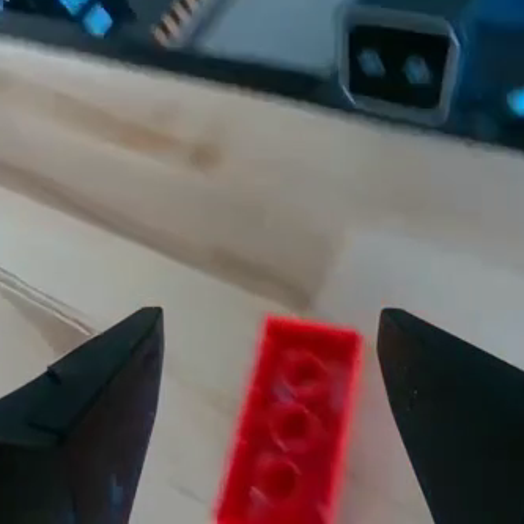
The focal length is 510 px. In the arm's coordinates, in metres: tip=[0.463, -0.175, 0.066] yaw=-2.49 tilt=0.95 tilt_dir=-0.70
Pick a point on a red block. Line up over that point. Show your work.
Red block: pixel (284, 474)
Going straight down, the gripper lands at: (318, 396)
Error right in the image ≈ -0.012 m
Error up in the image ≈ -0.021 m
Image right, in the arm's axes = (cos(yaw), sin(yaw)) = (cos(-2.49), sin(-2.49)) = (-0.795, -0.606)
Image up, in the arm's axes = (-sin(yaw), cos(yaw)) = (0.606, -0.795)
Move = error right × image right + error up × image up = -0.012 × (-0.795, -0.606) + (-0.021) × (0.606, -0.795) = (-0.003, 0.024) m
New position = tip + move = (0.463, -0.175) + (-0.003, 0.024) = (0.460, -0.151) m
Length of the move = √((-0.003)² + 0.024²) = 0.024 m
Lined up already (within 0.02 m)? 0.024 ≥ 0.02, so no
